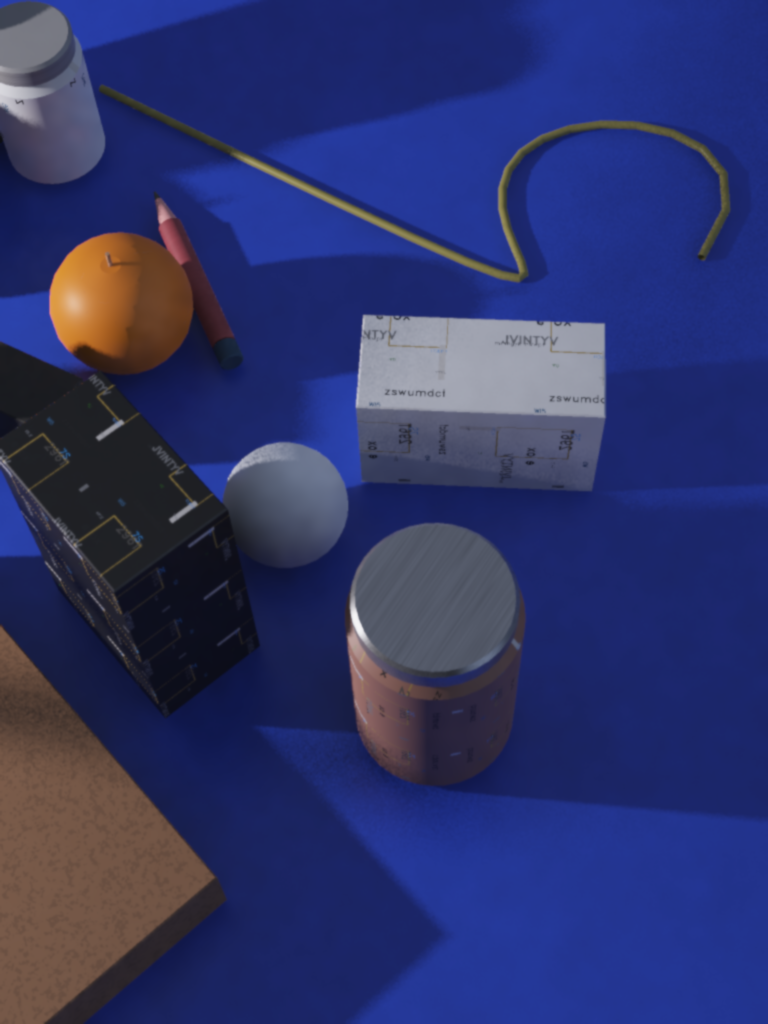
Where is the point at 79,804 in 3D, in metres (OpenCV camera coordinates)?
(-0.146, 0.141, 0.779)

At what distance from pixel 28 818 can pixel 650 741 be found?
1.027ft

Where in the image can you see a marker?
(199, 288)

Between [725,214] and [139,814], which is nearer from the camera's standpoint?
[139,814]

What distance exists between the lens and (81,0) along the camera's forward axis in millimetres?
1081

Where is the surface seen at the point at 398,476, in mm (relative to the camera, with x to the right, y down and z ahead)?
(8, -20, 896)

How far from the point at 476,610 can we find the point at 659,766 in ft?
0.576

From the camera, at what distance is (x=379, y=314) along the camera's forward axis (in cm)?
95.7

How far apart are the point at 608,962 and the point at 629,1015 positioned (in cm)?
2.6

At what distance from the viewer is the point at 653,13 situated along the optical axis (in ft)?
3.488

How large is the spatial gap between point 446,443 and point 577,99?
0.972ft

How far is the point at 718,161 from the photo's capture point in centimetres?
99.9

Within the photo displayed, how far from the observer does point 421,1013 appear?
77.0cm

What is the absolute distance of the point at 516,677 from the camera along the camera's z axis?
2.483ft

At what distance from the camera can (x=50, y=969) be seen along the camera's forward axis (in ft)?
2.437

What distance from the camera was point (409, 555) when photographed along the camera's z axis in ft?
2.368

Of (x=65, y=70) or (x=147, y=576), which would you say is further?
(x=65, y=70)
